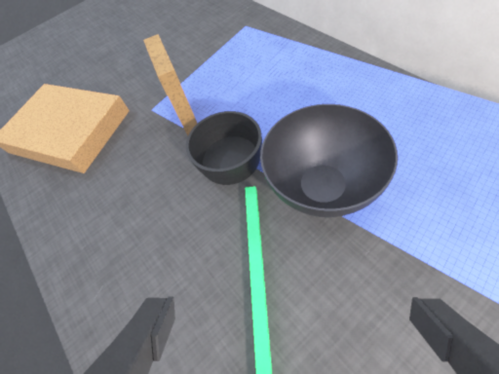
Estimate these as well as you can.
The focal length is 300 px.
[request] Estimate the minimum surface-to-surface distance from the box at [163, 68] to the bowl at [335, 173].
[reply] 14.3 cm.
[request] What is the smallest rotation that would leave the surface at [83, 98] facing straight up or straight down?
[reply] 0 deg.
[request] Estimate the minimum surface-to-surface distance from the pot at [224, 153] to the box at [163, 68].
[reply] 2.4 cm.
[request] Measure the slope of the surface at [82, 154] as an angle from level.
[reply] 89 deg.
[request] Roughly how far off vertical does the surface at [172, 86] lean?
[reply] 0 deg.
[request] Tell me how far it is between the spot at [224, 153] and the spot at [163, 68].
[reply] 14.9 cm.
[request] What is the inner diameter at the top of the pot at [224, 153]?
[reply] 10.3 cm.
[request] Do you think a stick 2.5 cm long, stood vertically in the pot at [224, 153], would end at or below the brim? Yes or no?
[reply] Yes.
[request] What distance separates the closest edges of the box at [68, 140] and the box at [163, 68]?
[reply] 8.9 cm.
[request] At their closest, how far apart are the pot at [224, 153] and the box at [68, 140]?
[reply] 18.0 cm.
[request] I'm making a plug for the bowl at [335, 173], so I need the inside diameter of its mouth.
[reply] 15.5 cm.
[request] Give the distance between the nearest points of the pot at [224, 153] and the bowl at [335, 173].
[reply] 1.6 cm.
